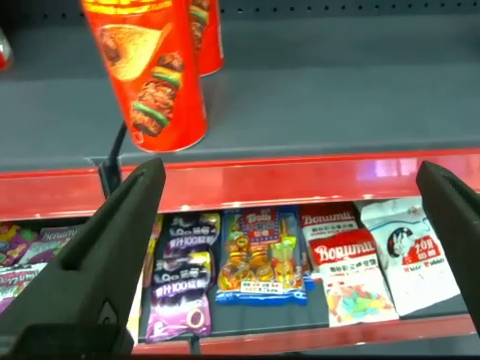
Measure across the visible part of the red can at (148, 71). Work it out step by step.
True size ≈ 6.0 cm
Opposite edges: (110, 78), (197, 64)
Apparent size = √((197 - 110)² + (78 - 64)²) = 88 px
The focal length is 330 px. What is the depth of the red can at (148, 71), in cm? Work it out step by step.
Depth = focal length · true size / apparent size = 330 · 6.0 / 88 = 22.5 cm
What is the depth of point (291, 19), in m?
0.463
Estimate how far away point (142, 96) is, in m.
0.228
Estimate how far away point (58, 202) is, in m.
0.268
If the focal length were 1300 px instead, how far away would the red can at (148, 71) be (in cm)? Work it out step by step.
Depth = focal length · true size / apparent size = 1300 · 6.0 / 88 = 88.6 cm
